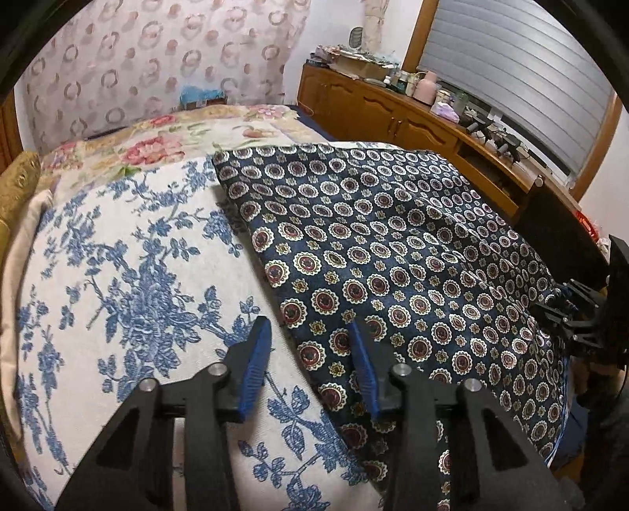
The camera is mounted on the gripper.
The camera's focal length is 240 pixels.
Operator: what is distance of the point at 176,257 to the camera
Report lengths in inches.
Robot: The point at 176,257 sits about 6.1 inches away.
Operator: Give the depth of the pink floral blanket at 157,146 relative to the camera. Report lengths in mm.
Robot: That's 744 millimeters.
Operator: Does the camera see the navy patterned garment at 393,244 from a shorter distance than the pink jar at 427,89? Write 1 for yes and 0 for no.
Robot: 1
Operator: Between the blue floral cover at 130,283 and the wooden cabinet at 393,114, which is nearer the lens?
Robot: The blue floral cover is nearer the lens.
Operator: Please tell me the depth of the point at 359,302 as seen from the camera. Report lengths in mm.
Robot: The point at 359,302 sits about 134 millimeters away.
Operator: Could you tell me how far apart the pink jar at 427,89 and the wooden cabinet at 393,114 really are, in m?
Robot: My estimate is 0.361 meters.
